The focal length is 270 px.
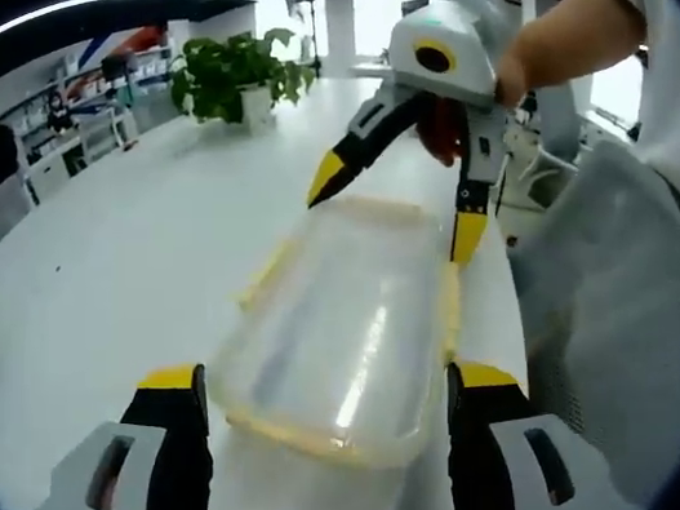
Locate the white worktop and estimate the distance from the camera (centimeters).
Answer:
(102,276), 24.5 centimeters

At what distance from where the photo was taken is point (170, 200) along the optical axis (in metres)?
0.374

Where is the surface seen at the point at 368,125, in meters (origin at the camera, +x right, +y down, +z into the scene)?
(0.023, -0.099, 0.195)

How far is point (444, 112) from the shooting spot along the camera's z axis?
191 millimetres

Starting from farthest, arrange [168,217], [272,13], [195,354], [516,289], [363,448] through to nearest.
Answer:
1. [272,13]
2. [168,217]
3. [516,289]
4. [195,354]
5. [363,448]

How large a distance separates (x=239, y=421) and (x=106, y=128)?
3.012 m

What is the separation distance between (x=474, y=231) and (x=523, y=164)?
2781 millimetres

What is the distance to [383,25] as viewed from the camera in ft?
12.101

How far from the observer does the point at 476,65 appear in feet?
0.397

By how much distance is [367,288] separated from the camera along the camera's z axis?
0.223 m

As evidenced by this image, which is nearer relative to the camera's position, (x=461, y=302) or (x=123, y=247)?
(x=461, y=302)

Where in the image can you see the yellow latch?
(452, 315)

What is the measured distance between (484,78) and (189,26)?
7118 millimetres

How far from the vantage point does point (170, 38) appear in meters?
3.576

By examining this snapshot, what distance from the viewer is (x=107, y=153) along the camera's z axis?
5.967 feet

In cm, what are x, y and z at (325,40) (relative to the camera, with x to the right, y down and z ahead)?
(-22.5, -418.5, 417.0)

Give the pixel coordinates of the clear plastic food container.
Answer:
[346,328]

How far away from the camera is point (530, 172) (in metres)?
0.916

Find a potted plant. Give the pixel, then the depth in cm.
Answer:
(236,74), 49.4 cm

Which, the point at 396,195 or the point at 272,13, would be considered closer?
the point at 396,195

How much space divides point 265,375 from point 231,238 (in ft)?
0.588
